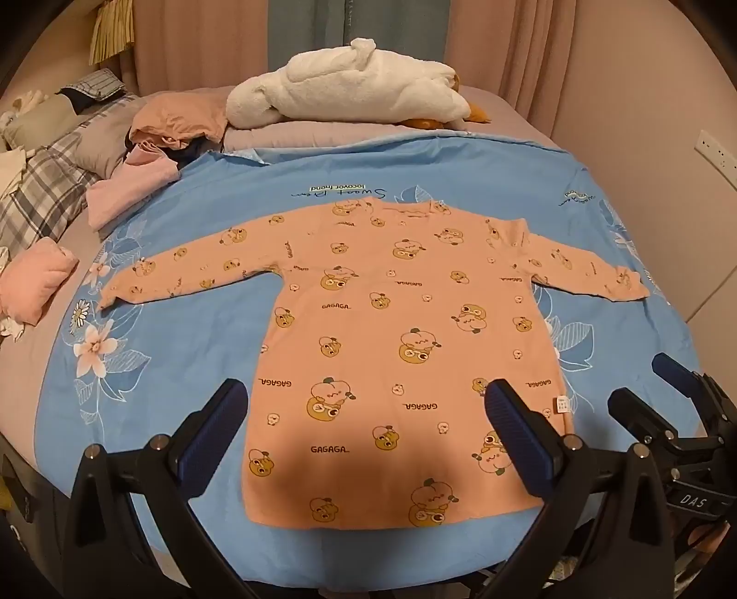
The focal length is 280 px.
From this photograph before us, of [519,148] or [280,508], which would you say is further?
[519,148]

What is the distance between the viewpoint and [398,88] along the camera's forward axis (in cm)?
44.9

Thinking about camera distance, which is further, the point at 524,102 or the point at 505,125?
the point at 524,102

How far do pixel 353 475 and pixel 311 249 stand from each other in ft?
0.86

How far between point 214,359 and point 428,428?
8.48 inches

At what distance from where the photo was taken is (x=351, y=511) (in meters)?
0.17

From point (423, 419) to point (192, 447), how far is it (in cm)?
19.6

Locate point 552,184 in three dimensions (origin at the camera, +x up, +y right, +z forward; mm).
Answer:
(271, 406, 496)

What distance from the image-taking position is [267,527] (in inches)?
6.36

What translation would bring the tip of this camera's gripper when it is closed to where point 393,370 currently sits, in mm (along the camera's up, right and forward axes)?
(-23, 22, 122)

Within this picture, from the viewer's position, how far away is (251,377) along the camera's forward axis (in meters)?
0.25

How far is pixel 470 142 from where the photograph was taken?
498 mm

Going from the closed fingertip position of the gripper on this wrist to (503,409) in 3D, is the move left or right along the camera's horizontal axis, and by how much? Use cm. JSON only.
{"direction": "right", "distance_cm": 4.6}

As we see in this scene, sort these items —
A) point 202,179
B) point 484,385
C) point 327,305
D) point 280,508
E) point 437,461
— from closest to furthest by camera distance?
point 280,508
point 437,461
point 484,385
point 327,305
point 202,179

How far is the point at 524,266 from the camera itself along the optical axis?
35.3 cm

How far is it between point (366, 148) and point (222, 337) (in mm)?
425

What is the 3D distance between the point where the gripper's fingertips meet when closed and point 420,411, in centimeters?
12.1

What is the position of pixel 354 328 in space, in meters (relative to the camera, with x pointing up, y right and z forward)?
(-0.022, -0.015, 0.280)

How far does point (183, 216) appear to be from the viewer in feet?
1.31

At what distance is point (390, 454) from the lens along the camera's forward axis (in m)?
0.20

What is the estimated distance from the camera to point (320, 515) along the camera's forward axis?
0.561 ft

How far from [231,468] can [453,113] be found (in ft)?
2.39

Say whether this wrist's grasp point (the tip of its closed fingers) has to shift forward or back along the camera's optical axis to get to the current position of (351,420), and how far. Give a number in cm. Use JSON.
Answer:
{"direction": "forward", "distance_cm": 9.1}

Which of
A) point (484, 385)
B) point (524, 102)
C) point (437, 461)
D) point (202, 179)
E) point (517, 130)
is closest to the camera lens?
point (437, 461)

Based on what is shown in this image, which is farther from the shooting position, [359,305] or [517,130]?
[517,130]

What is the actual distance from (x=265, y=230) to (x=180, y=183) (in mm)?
292

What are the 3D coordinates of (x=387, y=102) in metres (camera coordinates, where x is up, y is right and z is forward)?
(0.412, 0.037, 0.470)
